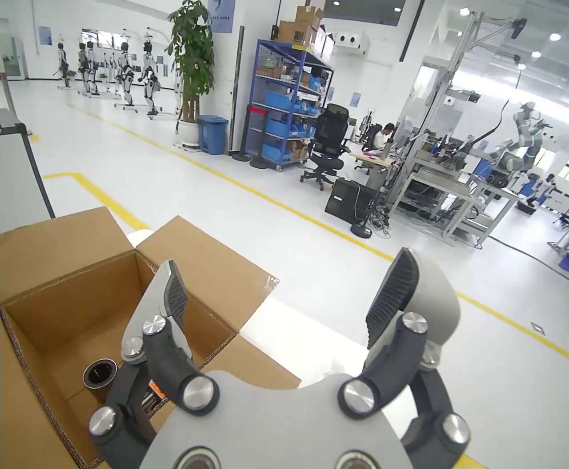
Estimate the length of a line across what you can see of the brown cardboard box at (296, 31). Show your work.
Actual size ≈ 26.2 cm
Edges: (295, 44), (298, 22)
Size in pixels = √((298 − 295)² + (44 − 22)²) = 22 px
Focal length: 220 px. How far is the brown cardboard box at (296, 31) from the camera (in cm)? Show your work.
Distance = focal length × actual size ÷ size in pixels = 220 × 26.2 ÷ 22 = 262.0 cm
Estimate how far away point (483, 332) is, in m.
1.541
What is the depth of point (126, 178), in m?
2.184
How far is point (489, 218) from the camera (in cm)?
292.9
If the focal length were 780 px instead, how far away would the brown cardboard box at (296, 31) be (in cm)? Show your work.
Distance = focal length × actual size ÷ size in pixels = 780 × 26.2 ÷ 22 = 928.9 cm
